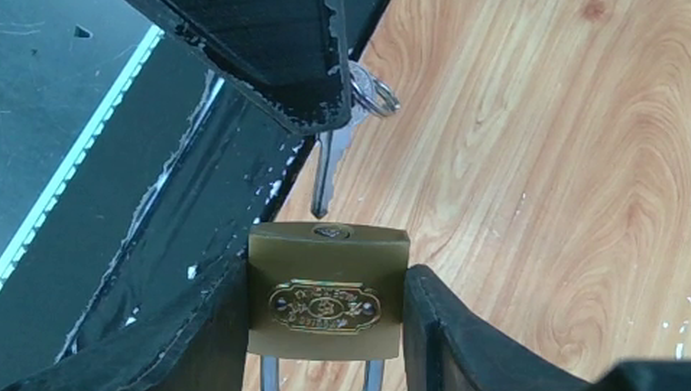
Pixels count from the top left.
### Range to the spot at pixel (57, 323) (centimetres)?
33.3 cm

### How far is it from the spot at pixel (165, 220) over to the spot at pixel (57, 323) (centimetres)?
7.9 cm

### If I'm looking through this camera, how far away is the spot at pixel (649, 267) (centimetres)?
30.6 cm

